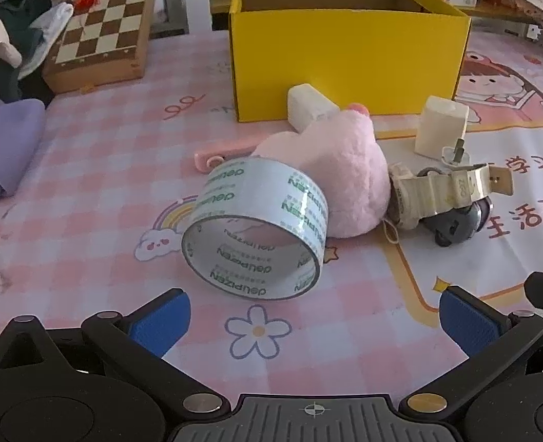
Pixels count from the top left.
Tell me: point (x=168, y=73) or the pink checked table mat at (x=109, y=161), which is nearer the camera?
A) the pink checked table mat at (x=109, y=161) B) point (x=168, y=73)
Answer: A
Which is the more faraway one, point (x=180, y=420) or point (x=406, y=163)?
A) point (x=180, y=420) B) point (x=406, y=163)
Answer: B
How far from point (x=126, y=141) is the pink checked table mat at (x=109, y=161)?
A) 7 centimetres B) 4 centimetres
Answer: B
